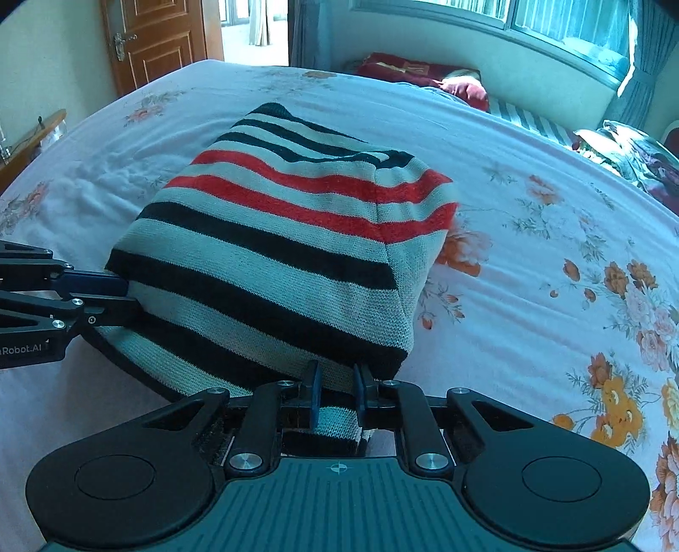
**Checking: how far is the spot at pixel (430, 118) from my camera right now?**
40.2 centimetres

**distance from camera to the spot at pixel (368, 32)?**
136.2 centimetres

**In this picture, how far from the camera is the spot at pixel (335, 261)?**
17.7 centimetres

**How far is the spot at pixel (80, 406) from me, looking through this camera?**
14.9 centimetres

**Work out how far the spot at pixel (507, 276) is from the camera's viewpoint.**
23.6 centimetres

**If you measured straight from the spot at pixel (368, 32) to the spot at pixel (507, 276) with a ruler, what would you get?**
187.2 centimetres

**Could you tell me how far apart the spot at pixel (427, 384) and the spot at pixel (430, 118) really are?**
39.2 centimetres

**Compute the depth of the spot at pixel (427, 384) in camera coordinates.**
18.0 centimetres

